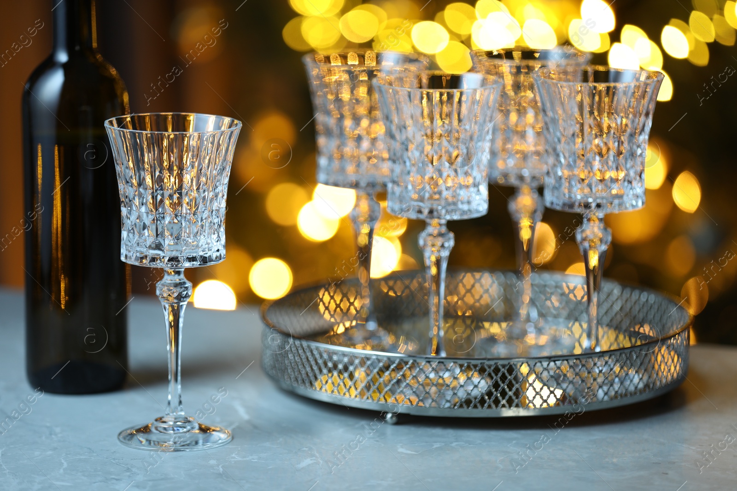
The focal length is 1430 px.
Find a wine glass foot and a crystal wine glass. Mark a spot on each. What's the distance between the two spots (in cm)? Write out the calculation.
Wine glass foot: pixel (174, 436), depth ≈ 88.0 cm
Crystal wine glass: pixel (172, 233), depth ≈ 84.8 cm
Offset in the image plane ≈ 12.4 cm
Depth offset = 88.0 - 84.8 = 3.2 cm
Straight-line distance = √(offset in the image plane² + depth offset²) = √(12.4² + 3.2²) = 12.8 cm
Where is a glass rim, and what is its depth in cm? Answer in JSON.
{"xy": [173, 132], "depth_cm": 83.4}
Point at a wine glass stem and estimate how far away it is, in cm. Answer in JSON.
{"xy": [175, 321], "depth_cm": 87.0}
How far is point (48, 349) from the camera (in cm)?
95.3
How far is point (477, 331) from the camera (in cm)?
108.9
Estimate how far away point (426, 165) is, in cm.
94.2
